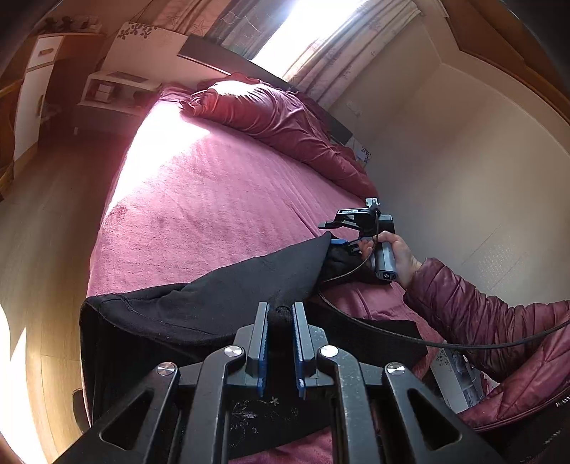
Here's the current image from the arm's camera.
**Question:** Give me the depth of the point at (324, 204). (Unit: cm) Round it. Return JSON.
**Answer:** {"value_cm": 92}

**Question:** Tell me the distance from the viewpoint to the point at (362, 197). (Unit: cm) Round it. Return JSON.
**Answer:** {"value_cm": 162}

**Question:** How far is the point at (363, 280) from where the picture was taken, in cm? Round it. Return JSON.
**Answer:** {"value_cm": 61}

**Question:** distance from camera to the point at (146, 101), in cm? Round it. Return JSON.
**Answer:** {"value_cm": 101}

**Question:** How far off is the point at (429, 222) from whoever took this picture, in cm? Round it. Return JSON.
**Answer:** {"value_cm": 192}

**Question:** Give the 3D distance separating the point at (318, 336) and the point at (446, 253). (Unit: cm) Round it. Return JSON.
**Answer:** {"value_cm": 236}

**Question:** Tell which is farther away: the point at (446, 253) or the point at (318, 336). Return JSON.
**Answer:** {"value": "point at (446, 253)"}

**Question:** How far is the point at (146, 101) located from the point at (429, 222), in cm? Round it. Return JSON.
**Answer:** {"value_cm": 274}

